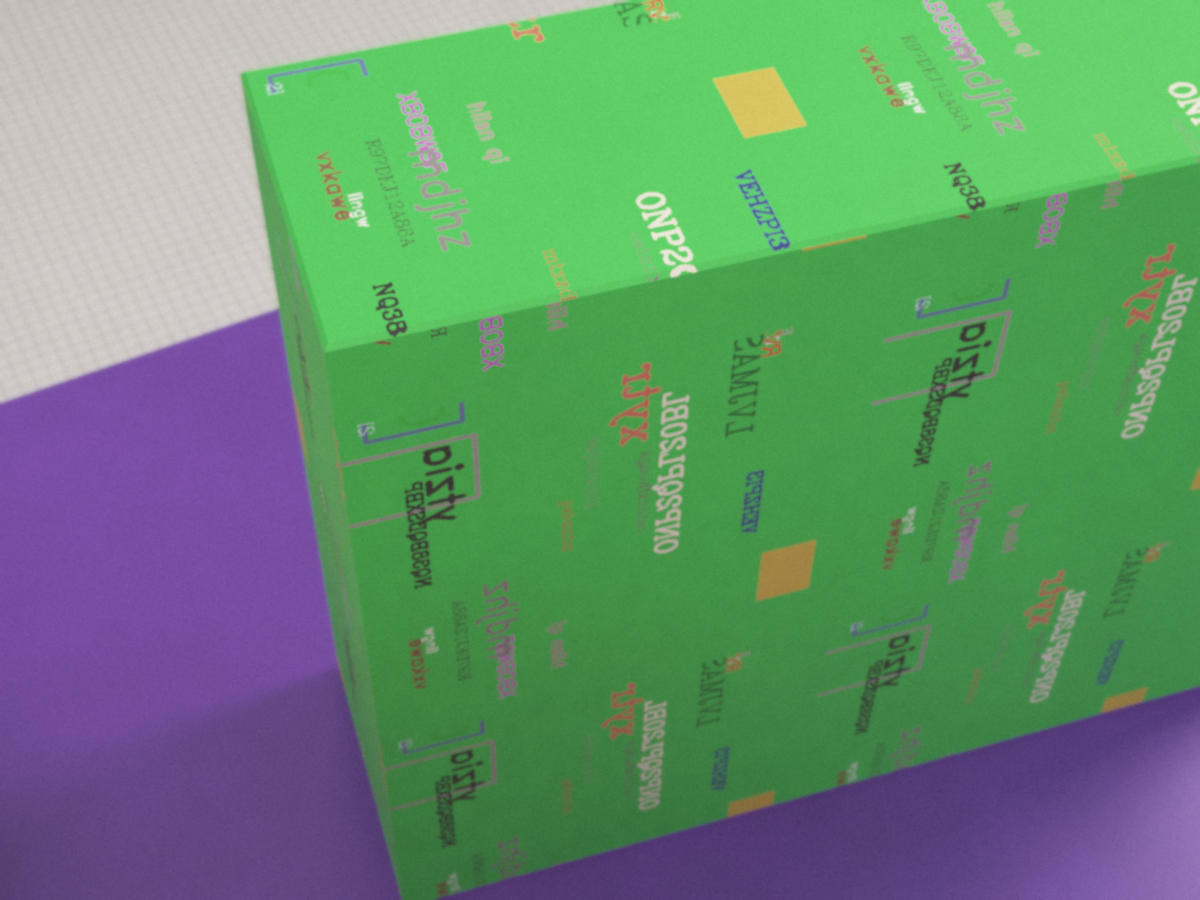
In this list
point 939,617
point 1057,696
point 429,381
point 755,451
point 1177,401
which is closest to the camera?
point 429,381

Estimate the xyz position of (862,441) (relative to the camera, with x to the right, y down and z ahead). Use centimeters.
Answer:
(4.3, -0.1, 31.3)

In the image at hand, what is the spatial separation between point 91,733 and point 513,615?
0.136 meters

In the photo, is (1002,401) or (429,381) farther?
(1002,401)

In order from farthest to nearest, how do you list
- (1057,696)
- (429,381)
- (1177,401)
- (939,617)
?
(1057,696), (939,617), (1177,401), (429,381)

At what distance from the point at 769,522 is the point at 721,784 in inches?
3.38

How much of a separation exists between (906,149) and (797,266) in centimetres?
2.7

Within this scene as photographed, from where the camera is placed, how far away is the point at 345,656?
384mm

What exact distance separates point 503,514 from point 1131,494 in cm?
12.4

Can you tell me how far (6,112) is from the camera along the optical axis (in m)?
1.502

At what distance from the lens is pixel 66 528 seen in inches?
17.55

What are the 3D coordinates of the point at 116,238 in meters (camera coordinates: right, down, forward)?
(-0.356, -0.156, 1.414)

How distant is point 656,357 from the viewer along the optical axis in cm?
28.1

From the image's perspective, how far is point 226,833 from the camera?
39.6 cm

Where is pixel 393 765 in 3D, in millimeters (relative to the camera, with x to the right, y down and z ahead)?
(-37, 56, 343)

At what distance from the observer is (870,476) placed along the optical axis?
0.321 metres

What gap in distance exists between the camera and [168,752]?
1.339 ft

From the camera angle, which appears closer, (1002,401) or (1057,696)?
(1002,401)

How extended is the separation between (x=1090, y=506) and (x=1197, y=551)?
0.038m

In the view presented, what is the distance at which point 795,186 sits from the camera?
280 millimetres

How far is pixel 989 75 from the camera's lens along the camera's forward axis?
0.296 meters

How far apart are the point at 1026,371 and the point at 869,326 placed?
0.119ft
